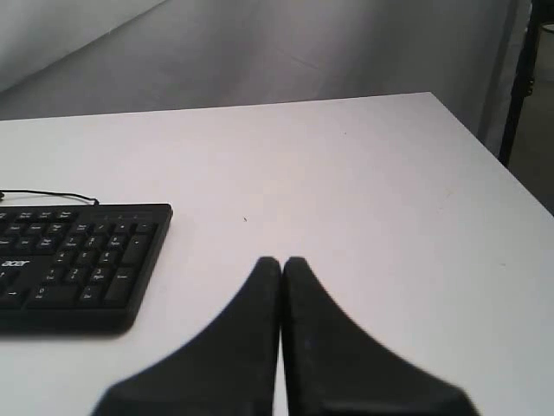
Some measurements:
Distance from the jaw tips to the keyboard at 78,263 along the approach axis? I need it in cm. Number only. 18.6
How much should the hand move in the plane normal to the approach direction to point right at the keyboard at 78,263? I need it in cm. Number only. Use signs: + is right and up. (-14.9, -9.2)
